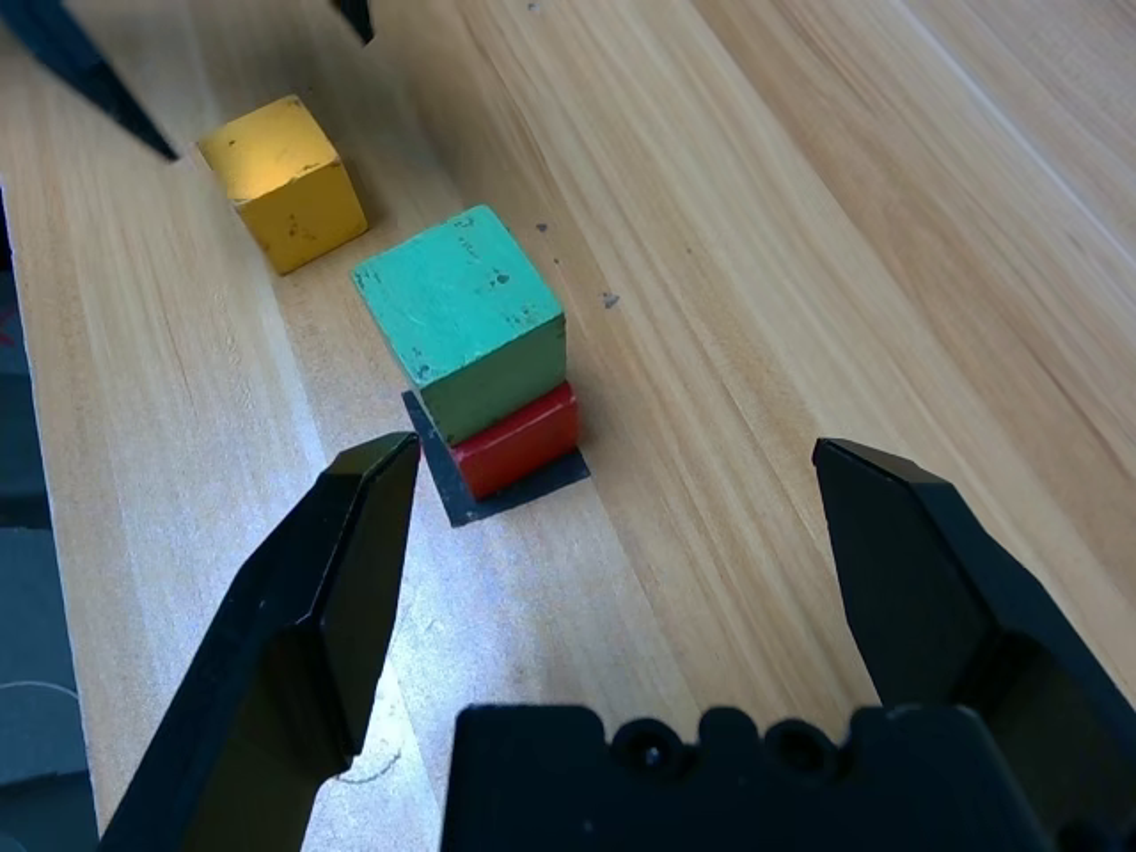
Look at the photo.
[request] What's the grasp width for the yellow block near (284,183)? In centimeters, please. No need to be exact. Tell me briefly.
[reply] Around 4 cm across.
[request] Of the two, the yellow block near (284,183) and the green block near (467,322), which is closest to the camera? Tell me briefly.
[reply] The green block is closer to the camera.
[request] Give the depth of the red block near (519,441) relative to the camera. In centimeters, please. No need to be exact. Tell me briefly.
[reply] It's about 21 cm away.
